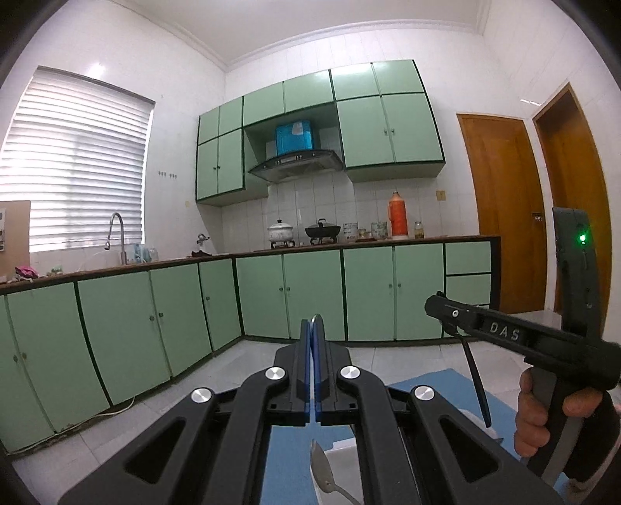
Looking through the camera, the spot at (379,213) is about 80.6in away.
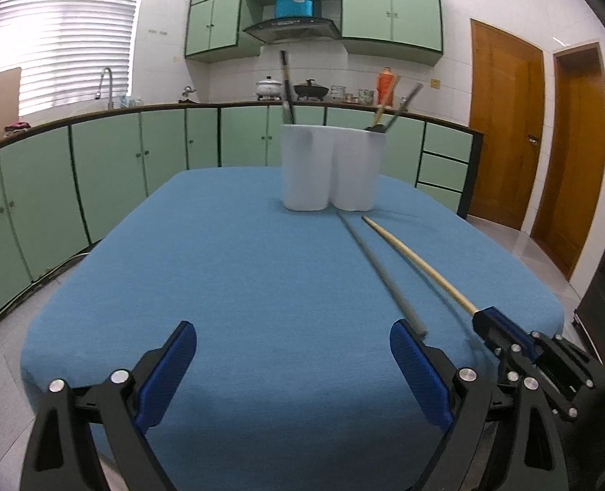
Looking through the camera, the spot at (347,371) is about 5.5in away.
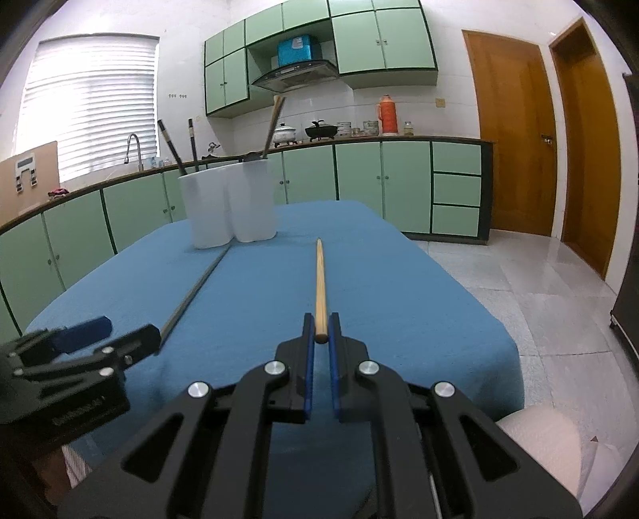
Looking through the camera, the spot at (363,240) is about 12.9in away.
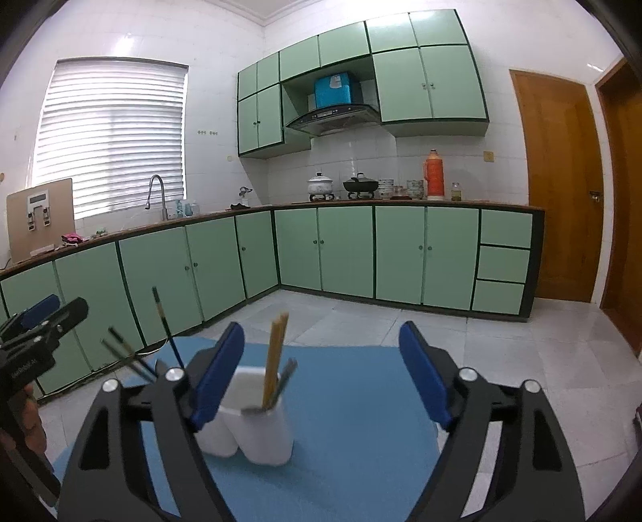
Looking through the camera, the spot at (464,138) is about 62.3in away.
